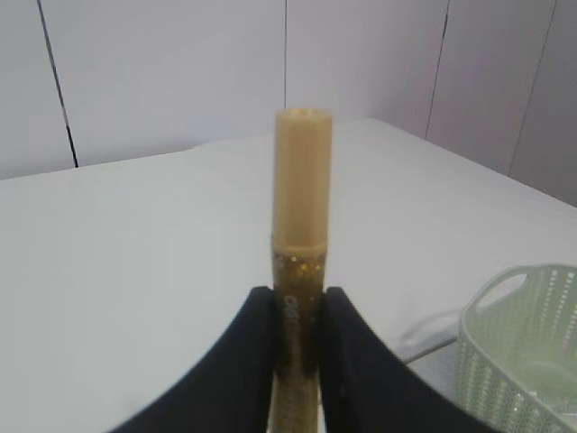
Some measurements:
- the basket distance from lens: 0.39 meters.
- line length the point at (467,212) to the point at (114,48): 0.60 meters.
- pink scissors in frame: No.
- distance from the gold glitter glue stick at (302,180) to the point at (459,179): 0.67 meters.
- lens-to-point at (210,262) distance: 0.51 meters.
